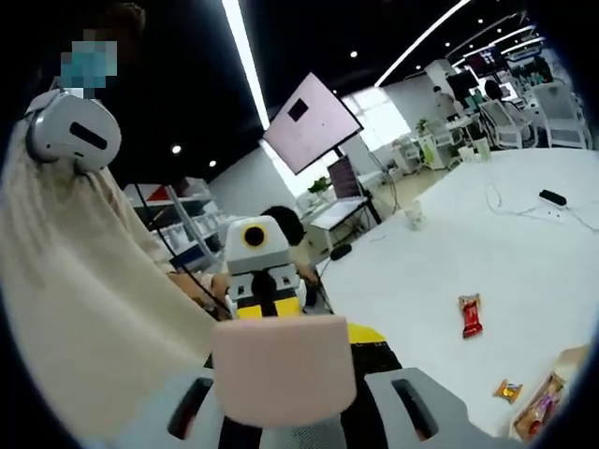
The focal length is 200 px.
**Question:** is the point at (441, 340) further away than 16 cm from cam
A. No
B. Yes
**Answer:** B

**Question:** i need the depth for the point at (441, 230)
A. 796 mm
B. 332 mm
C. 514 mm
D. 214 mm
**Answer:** C

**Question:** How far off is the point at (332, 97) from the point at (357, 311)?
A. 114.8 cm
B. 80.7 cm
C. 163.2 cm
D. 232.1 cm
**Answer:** B

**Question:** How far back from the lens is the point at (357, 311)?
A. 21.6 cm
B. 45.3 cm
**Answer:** B

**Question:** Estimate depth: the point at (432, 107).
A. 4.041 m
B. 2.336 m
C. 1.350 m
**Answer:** A

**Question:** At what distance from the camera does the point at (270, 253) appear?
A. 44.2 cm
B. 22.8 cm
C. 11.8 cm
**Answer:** B

